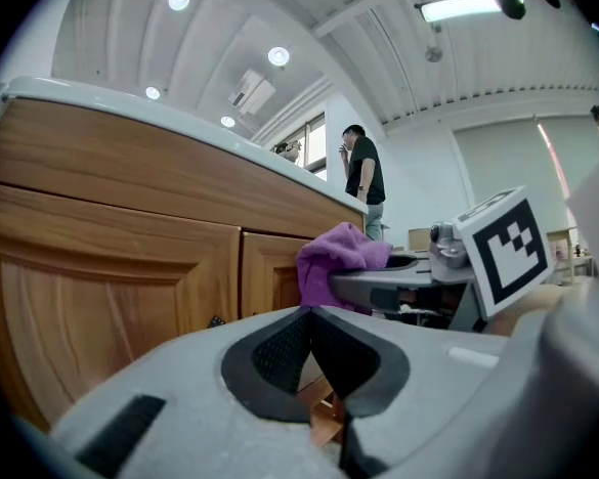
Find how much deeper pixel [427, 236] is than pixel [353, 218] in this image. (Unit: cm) About 140.0 cm further away.
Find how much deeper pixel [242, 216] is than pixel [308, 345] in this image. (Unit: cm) About 4.4 cm further away.
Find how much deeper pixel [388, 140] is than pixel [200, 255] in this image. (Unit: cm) About 204.1 cm further away.
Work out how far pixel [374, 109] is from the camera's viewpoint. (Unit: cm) Its depth is about 188.2 cm.
